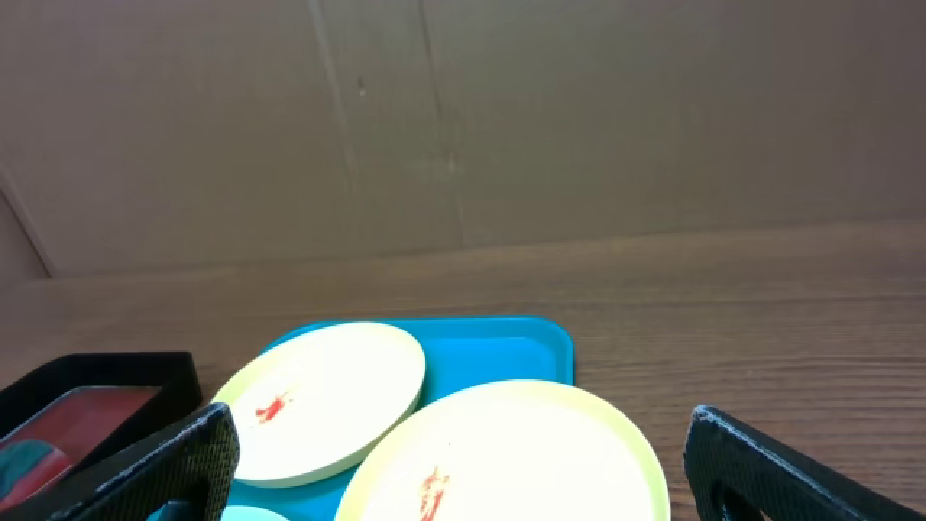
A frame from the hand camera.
Question: Report the horizontal and vertical correction that brings the gripper in line with the plate located at (x=523, y=449).
a) left by 1.7 in; up by 7.0 in
b) right by 1.7 in; up by 7.0 in
c) right by 1.7 in; down by 7.0 in
d) left by 1.7 in; down by 7.0 in
Answer: c)

